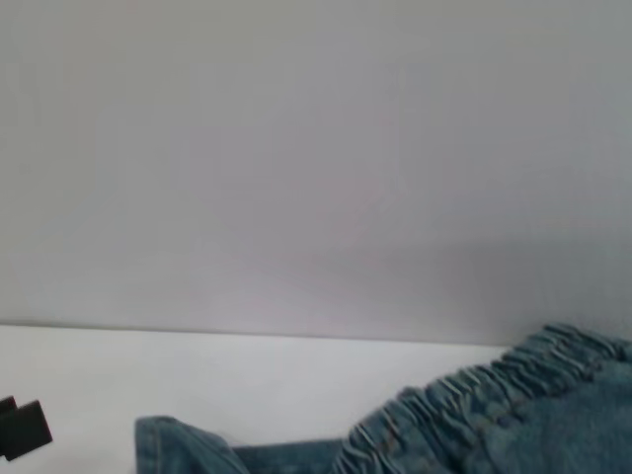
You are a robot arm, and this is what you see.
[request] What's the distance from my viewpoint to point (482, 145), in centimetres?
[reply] Approx. 26 cm.
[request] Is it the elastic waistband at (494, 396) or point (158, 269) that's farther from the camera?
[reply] Point (158, 269).
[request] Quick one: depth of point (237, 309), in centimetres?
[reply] Approx. 43 cm.
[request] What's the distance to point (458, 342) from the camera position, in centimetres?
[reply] Approx. 36 cm.
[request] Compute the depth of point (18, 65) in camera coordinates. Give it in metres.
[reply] Approx. 0.34 m.
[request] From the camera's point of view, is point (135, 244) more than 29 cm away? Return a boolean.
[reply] True
